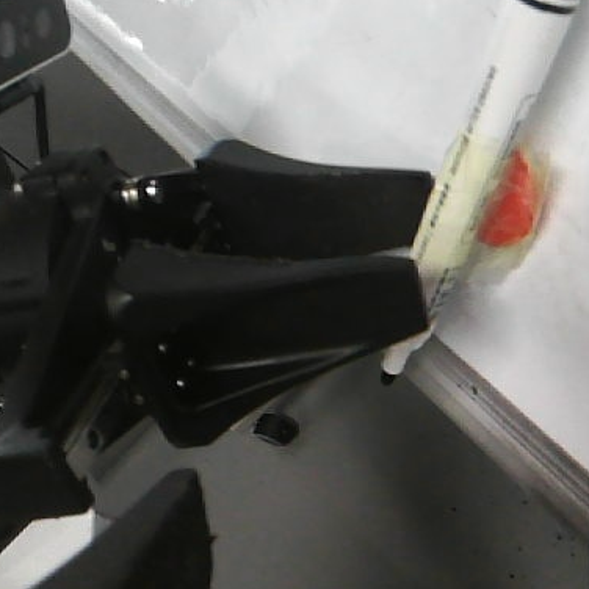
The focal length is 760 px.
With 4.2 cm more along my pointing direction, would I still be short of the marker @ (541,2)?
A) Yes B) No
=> A
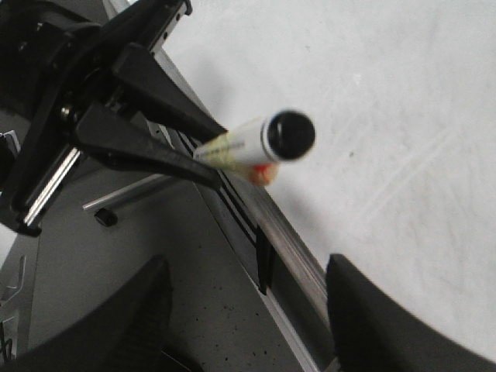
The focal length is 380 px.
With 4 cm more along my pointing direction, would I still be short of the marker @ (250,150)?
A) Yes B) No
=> B
